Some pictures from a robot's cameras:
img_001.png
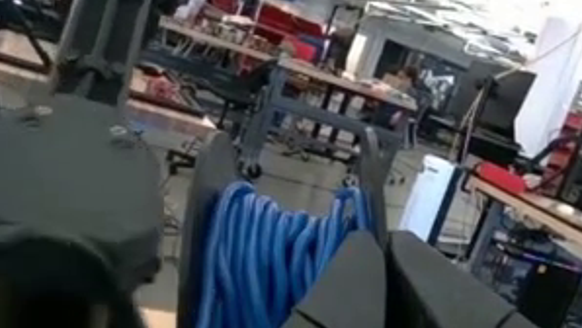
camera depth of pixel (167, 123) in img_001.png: 2.01 m
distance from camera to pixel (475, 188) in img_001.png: 3.44 m
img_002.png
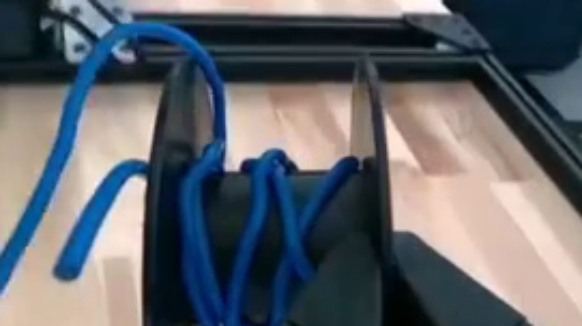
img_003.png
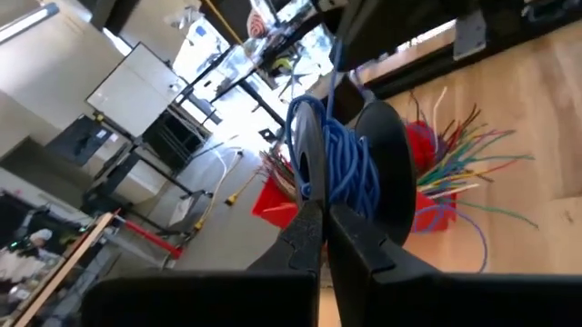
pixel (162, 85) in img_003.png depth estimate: 3.95 m
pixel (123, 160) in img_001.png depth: 0.22 m
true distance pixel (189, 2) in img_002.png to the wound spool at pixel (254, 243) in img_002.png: 0.50 m
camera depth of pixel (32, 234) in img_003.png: 2.57 m
